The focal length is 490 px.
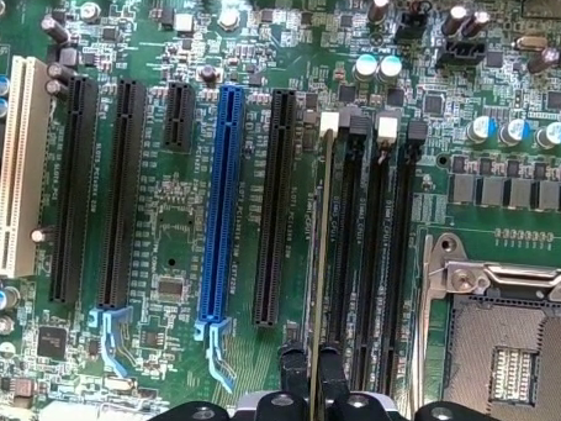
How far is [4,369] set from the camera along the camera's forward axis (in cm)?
19.5

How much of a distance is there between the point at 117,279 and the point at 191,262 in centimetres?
2.9

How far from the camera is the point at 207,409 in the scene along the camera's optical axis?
10.2 cm

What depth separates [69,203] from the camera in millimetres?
188

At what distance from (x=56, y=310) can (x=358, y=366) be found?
0.406 feet

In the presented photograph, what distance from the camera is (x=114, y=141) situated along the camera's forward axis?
0.189m

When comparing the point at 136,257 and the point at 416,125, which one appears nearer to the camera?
the point at 416,125

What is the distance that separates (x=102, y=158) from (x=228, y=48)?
6.8cm

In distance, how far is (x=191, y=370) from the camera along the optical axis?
191 millimetres

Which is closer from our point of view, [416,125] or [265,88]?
[416,125]

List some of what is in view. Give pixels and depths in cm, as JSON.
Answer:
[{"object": "motherboard", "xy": [174, 272], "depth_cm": 19.4}, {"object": "empty processor socket", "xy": [518, 346], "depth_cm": 18.2}]

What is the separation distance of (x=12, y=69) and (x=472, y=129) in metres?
0.177

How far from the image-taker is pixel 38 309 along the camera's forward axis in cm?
19.6

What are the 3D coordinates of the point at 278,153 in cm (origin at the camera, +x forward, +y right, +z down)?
(18.6, -0.1, -2.1)

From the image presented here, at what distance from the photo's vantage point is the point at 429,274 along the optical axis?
18.5 centimetres

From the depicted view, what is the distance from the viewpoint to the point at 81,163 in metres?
0.192

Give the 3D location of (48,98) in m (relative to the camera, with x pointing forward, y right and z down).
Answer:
(0.196, -0.094, -0.046)
